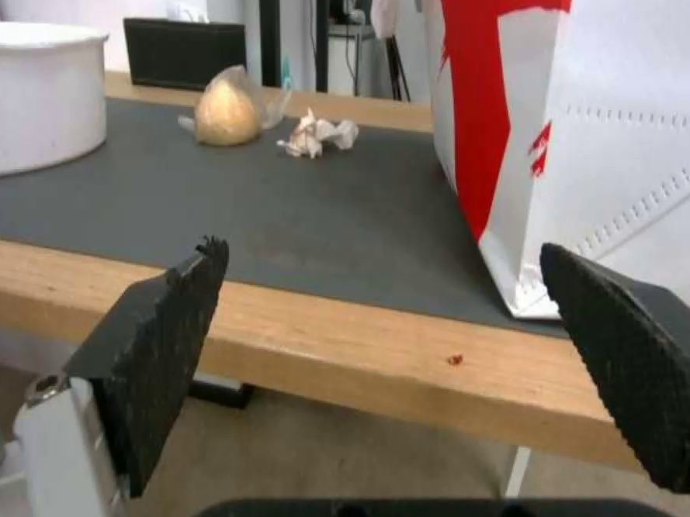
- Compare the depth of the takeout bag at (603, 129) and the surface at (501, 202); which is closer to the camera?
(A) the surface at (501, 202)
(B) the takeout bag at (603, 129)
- (B)
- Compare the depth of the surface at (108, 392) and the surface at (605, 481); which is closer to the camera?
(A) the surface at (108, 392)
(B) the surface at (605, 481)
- (A)
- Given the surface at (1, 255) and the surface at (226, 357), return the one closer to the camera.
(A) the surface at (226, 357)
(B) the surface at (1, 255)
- (A)
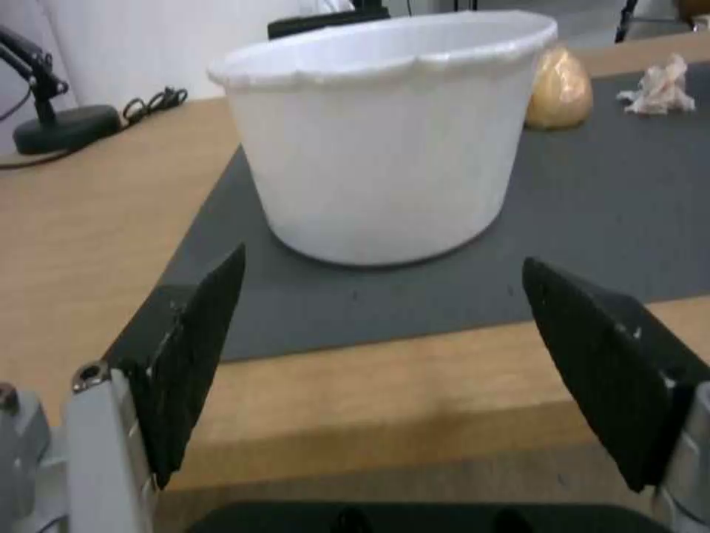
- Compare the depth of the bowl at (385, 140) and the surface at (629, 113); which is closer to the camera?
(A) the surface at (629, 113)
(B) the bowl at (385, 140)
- (B)
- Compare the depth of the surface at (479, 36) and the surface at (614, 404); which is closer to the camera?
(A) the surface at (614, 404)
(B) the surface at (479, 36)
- (A)
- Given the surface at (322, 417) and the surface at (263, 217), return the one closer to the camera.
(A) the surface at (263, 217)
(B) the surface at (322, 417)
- (B)
